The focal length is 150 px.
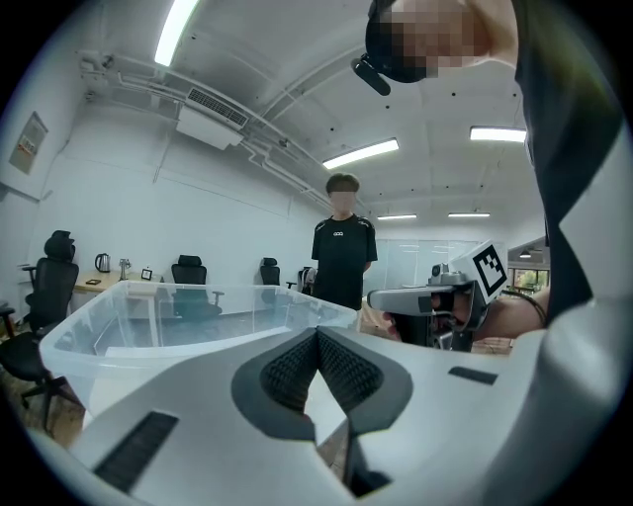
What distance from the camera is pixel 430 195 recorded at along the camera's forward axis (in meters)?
3.822

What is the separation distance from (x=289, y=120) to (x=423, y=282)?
5.831m

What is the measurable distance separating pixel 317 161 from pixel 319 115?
2.757 ft

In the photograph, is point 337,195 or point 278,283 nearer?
point 337,195

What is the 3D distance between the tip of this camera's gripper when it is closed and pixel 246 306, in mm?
591

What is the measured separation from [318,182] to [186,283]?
3.662 m

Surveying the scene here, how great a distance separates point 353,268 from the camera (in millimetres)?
998

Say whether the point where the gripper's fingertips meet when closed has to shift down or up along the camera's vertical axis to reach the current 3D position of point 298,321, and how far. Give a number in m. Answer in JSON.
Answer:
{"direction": "down", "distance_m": 0.223}

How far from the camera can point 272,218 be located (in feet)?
10.033

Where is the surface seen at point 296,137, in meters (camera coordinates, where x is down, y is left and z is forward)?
(-2.350, 0.408, 2.583)

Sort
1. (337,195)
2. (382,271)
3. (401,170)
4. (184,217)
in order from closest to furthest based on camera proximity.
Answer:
(337,195), (184,217), (401,170), (382,271)

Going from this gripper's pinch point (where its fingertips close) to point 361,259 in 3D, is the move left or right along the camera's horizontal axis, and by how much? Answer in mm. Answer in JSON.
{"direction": "right", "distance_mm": 303}

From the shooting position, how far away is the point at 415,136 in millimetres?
2126

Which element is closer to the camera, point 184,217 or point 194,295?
point 194,295

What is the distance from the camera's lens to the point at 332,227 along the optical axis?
3.537 ft

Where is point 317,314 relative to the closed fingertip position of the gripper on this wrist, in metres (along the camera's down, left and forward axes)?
(0.169, 0.002, 0.401)

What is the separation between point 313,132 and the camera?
2.441 m

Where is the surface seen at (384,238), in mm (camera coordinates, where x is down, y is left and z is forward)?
(-562, -2651, 5516)

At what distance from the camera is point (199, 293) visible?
1.490ft

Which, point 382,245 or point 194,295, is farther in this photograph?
point 382,245

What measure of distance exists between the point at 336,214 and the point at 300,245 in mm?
2661

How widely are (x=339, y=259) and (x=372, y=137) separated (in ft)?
9.414

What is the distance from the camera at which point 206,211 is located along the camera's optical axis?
2055mm

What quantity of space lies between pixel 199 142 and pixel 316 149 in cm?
230.6

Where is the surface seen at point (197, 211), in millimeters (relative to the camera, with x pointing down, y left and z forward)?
(-648, 1870, 1943)

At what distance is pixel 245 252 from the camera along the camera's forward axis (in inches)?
103.29

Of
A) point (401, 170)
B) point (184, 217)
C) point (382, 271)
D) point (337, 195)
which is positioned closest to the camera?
point (337, 195)
